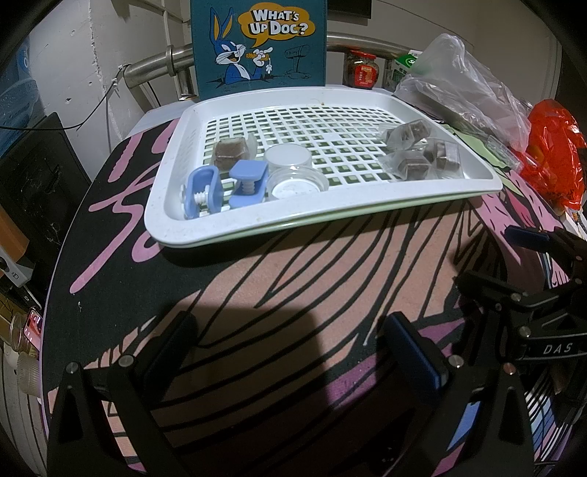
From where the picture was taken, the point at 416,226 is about 155 mm away.
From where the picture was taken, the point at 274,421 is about 83 mm away.
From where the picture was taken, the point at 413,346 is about 76 mm away.
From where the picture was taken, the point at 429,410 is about 79 mm away.
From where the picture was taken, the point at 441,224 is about 157 mm away.
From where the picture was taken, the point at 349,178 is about 168 mm away.
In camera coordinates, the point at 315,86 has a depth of 375 mm.
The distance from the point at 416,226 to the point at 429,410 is 130 mm.
